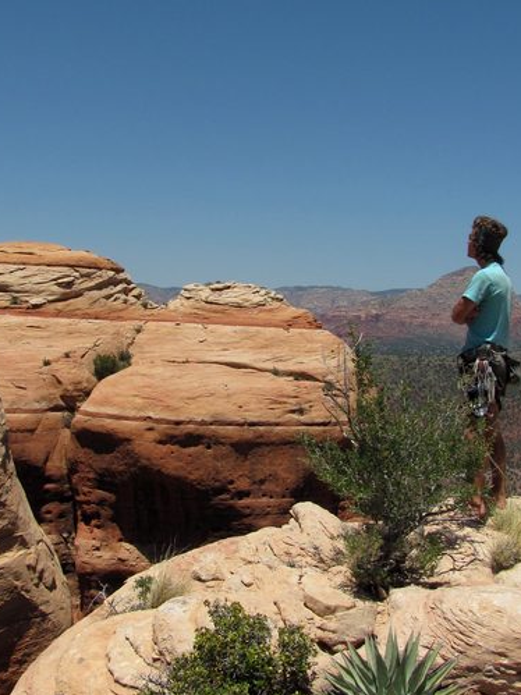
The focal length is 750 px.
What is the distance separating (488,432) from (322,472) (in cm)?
177

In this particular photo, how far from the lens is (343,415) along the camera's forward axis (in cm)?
1013

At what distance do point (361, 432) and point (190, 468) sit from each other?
2.85 metres

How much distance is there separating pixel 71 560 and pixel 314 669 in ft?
18.2

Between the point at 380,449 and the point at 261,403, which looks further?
the point at 261,403

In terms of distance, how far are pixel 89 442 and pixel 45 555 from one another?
1.97 m

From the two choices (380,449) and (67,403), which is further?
(67,403)

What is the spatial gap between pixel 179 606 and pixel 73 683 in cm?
107

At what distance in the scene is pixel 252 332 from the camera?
1208 cm

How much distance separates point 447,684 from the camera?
568 centimetres

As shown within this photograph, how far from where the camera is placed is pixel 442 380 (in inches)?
360

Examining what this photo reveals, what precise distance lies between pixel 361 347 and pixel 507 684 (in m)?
3.45

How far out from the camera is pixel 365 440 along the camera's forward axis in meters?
7.99

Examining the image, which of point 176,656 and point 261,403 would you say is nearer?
point 176,656

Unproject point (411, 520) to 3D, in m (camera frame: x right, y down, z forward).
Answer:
(1.45, 1.65, 7.42)

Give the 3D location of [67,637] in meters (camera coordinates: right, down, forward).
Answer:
(-1.84, 2.75, 7.26)

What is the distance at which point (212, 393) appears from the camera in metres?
10.4

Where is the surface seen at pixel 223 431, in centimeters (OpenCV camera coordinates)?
(-49, 110, 997)

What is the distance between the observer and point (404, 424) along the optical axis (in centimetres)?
775

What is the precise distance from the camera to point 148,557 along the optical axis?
400 inches

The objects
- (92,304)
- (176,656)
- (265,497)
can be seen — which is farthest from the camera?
(92,304)

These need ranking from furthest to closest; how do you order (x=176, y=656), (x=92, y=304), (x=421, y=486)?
(x=92, y=304)
(x=421, y=486)
(x=176, y=656)

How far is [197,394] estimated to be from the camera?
34.1 ft
